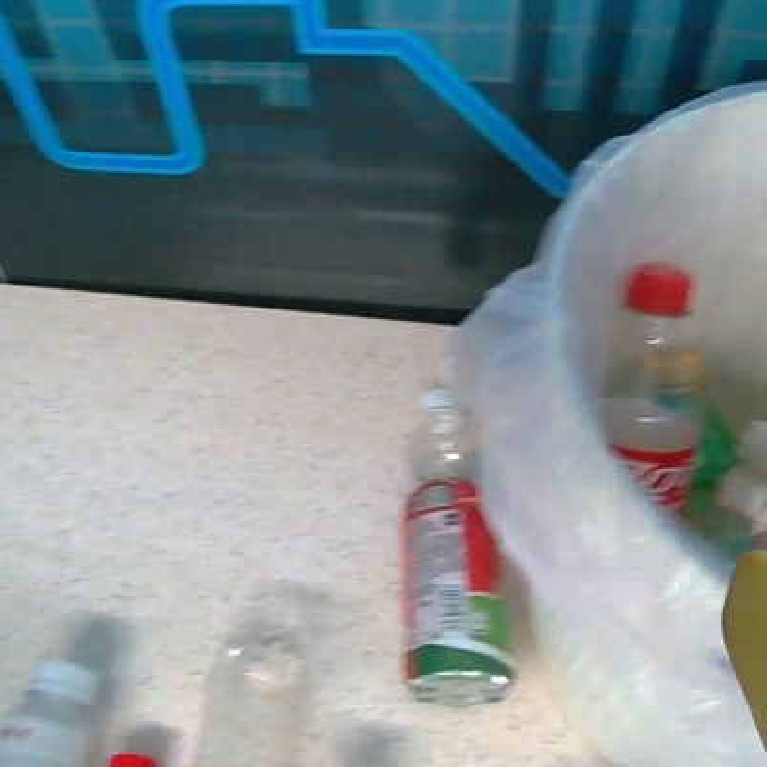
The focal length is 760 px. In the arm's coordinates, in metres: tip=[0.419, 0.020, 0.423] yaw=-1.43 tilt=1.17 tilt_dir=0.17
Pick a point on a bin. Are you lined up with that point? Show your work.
Bin: pixel (721, 210)
Spot straight below the gripper: below the picture
Gap right in the picture ≈ 0.169 m
Gap up in the picture ≈ 0.237 m
Picture right, in the arm's axes = (cos(yaw), sin(yaw)) = (cos(-1.43), sin(-1.43)) = (0.140, -0.990)
Picture up, in the arm's axes = (-sin(yaw), cos(yaw)) = (0.990, 0.140)
Move = gap right * picture right + gap up * picture up = 0.169 * (0.140, -0.990) + 0.237 * (0.990, 0.140) = (0.258, -0.134) m
New position = tip + move = (0.419, 0.020) + (0.258, -0.134) = (0.677, -0.114) m
Length of the move = sqrt(0.258^2 + (-0.134)^2) = 0.291 m
Lined up (within 0.02 m)? 0.291 >= 0.02, so no
